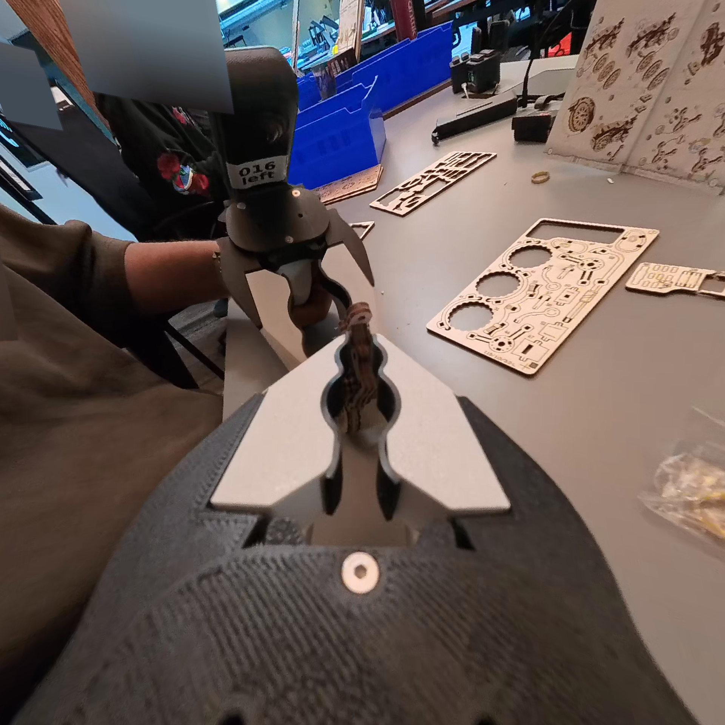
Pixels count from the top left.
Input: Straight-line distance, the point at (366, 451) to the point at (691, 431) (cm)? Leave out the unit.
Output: 16.6
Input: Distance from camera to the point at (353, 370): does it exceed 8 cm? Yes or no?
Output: yes
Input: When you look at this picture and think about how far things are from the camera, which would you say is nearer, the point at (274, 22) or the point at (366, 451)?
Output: point at (366, 451)
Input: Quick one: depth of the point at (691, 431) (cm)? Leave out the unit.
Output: 14.5
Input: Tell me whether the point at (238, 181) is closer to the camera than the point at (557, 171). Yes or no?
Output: yes
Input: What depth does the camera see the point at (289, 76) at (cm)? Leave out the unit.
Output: 14.6
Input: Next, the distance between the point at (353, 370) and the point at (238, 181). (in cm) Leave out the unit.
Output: 15.4
